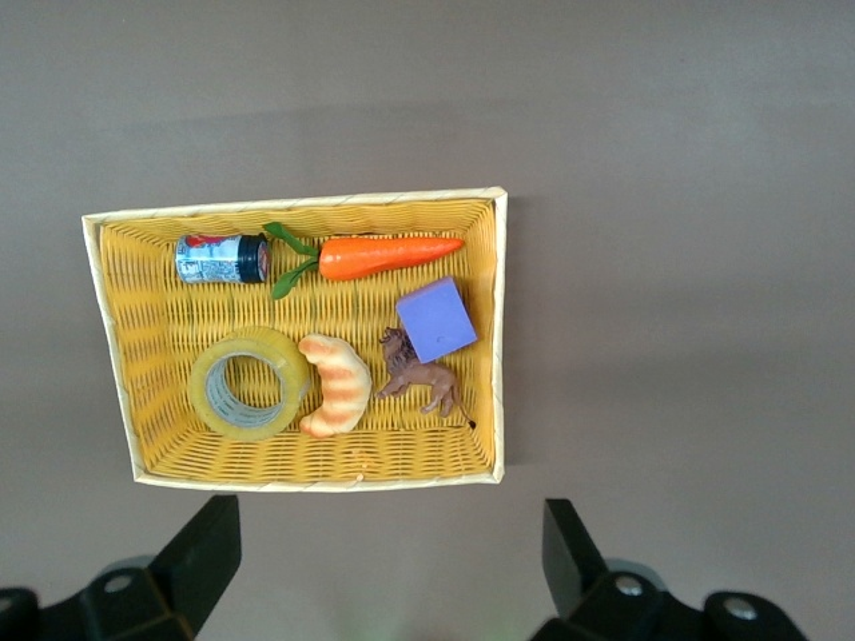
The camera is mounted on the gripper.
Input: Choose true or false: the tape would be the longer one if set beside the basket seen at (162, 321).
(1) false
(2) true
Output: (1)
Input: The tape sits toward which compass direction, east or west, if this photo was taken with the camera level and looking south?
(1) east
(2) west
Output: (1)
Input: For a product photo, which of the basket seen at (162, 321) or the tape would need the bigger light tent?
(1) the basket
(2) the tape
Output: (1)
